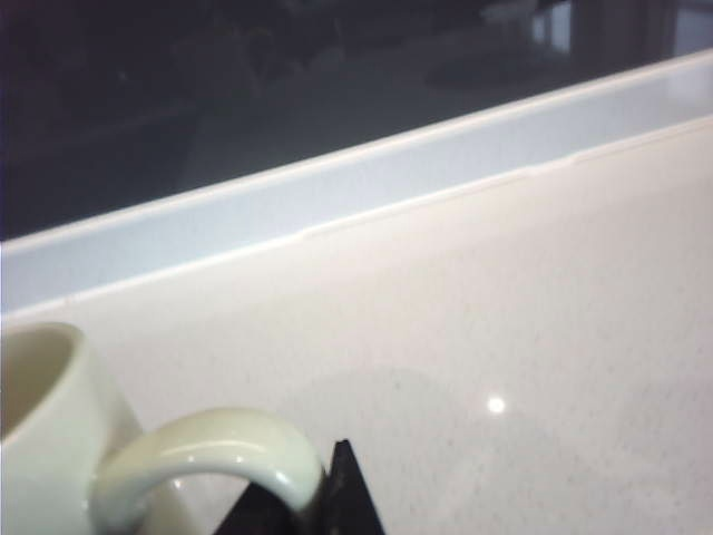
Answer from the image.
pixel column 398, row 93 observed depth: 39.4 centimetres.
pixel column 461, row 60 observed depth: 39.0 centimetres.
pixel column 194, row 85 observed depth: 36.8 centimetres.
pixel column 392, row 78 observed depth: 38.8 centimetres.
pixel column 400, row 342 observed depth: 28.0 centimetres.
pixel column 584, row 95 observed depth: 39.8 centimetres.
